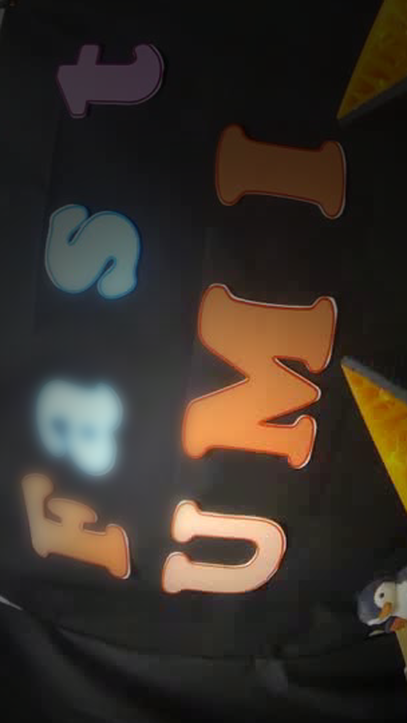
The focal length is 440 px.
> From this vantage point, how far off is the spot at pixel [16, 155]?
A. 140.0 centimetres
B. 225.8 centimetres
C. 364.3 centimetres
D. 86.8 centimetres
D
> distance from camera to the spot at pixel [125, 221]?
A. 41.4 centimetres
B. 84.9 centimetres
B
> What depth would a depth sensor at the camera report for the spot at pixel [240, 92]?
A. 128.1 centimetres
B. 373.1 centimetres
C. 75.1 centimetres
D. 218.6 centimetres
C
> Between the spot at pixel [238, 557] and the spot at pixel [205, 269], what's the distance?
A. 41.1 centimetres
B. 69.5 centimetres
B
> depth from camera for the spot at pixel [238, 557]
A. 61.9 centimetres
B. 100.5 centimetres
B
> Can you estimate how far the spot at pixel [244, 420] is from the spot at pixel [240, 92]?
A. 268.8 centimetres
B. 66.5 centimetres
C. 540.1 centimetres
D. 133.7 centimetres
B
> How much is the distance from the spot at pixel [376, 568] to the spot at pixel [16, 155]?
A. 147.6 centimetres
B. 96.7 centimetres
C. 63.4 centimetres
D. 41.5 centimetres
A
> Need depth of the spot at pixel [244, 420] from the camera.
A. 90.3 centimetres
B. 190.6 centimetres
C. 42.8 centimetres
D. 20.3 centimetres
A
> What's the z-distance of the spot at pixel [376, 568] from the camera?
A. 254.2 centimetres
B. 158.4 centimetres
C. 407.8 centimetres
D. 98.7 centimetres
D
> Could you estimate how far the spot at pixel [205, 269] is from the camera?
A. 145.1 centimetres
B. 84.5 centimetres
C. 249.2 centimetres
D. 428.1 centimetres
B
